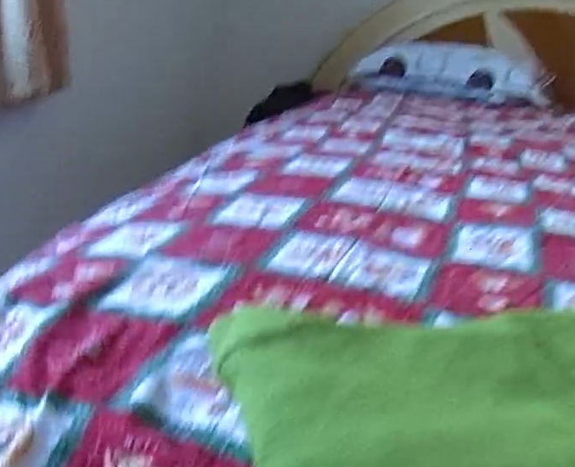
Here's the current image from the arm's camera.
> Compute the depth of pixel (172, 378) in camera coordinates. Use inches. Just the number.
12.1
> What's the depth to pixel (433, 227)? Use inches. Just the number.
21.1
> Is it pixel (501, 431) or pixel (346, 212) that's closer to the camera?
pixel (501, 431)
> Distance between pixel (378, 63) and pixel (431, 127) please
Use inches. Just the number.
27.6
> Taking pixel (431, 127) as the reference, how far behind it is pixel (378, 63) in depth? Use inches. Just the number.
24.0
